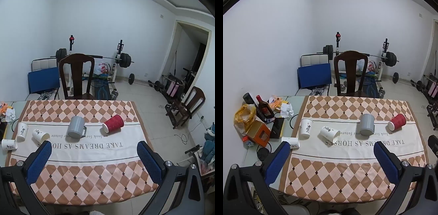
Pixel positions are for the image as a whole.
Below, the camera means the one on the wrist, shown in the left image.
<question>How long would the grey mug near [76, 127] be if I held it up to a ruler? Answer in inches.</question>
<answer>4.7 inches</answer>
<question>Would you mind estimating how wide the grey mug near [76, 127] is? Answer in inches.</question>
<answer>3.1 inches</answer>
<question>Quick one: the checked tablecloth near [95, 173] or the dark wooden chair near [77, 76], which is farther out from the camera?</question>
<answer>the dark wooden chair</answer>
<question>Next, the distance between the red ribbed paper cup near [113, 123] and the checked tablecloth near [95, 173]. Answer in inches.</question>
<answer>11.2 inches</answer>
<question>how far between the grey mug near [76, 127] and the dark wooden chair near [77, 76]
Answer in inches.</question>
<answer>31.8 inches</answer>
